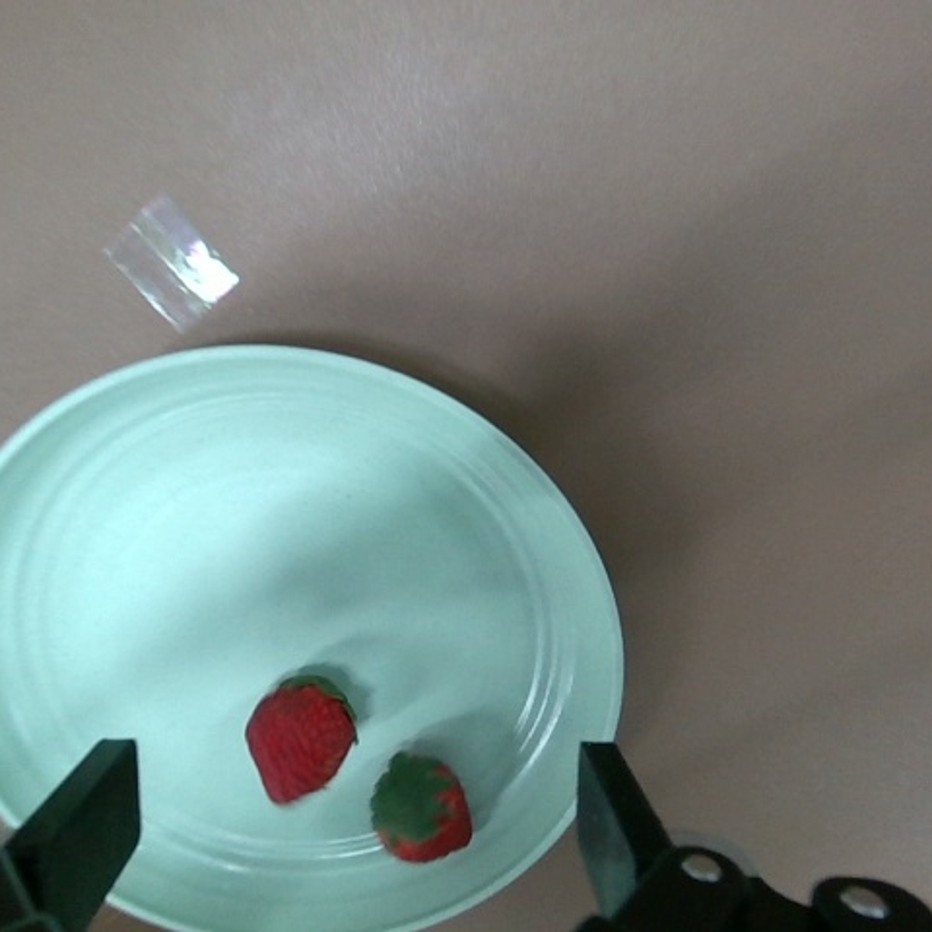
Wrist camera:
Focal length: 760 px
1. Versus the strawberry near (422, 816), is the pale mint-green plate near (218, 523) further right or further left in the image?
Left.
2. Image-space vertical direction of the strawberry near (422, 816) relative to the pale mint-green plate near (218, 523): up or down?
Down.
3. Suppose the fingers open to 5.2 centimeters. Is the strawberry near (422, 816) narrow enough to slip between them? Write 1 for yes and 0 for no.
1
